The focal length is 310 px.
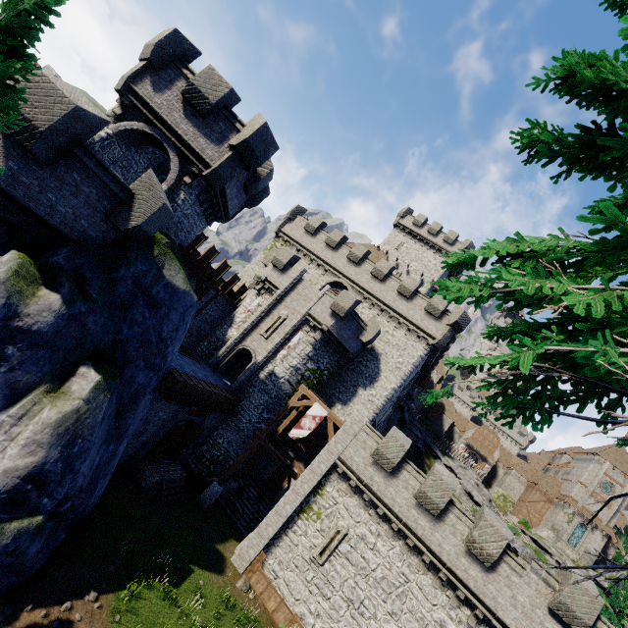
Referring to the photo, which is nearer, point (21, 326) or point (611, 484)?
point (21, 326)

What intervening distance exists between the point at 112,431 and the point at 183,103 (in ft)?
45.7

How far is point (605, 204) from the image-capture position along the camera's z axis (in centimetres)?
241

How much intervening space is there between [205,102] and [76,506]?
16.3 metres

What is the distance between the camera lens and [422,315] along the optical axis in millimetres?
27609

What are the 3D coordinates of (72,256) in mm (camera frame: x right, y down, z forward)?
(-8016, -1902, 10406)

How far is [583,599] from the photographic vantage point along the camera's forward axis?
46.6ft

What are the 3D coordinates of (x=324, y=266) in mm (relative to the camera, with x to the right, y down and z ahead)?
(1039, -4798, 31656)

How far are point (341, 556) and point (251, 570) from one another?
5103 mm

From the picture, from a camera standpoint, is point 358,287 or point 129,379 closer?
point 129,379

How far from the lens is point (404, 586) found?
16.3 meters

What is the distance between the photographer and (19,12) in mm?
5047

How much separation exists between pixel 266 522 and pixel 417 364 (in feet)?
53.5

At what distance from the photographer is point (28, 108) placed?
834 centimetres

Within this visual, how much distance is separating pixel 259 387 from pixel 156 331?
11952 millimetres

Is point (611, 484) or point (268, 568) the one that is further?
point (611, 484)

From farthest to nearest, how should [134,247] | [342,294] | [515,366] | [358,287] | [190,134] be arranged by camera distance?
[358,287]
[342,294]
[190,134]
[134,247]
[515,366]

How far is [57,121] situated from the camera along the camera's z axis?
8.49m

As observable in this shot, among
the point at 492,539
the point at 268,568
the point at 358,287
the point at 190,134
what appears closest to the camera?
the point at 190,134

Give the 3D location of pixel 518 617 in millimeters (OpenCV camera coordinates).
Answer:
(9600, 14251, 14734)

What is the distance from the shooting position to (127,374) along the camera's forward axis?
12.4 meters

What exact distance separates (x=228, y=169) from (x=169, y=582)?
59.6 ft

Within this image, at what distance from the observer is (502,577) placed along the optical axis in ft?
50.5
